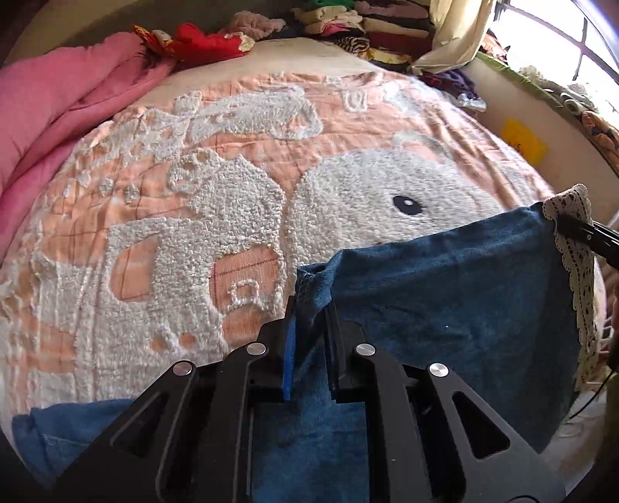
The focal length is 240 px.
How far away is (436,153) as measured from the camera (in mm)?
269

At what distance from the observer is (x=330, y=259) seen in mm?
151

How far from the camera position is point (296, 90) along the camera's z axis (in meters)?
0.369

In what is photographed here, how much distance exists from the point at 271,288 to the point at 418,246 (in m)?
0.106

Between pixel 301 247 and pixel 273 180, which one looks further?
pixel 273 180

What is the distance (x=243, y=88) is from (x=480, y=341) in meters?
0.494

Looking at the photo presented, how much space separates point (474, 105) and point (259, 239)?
1.473 meters

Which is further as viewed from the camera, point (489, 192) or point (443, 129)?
point (443, 129)

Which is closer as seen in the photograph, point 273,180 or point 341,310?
point 341,310

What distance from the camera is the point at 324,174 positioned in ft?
0.709

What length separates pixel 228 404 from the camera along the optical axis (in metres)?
0.052

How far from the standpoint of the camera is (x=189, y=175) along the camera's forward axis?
0.677 feet

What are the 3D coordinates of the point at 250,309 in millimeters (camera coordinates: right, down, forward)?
(-36, 38, 141)

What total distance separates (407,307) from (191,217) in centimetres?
17.3

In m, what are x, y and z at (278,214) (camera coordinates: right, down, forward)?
(-0.024, -0.026, 0.186)

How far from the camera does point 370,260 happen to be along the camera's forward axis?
15.0 centimetres

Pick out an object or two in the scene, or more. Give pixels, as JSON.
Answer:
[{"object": "pink blanket", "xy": [50, 108]}]

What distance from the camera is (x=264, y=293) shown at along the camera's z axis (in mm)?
148
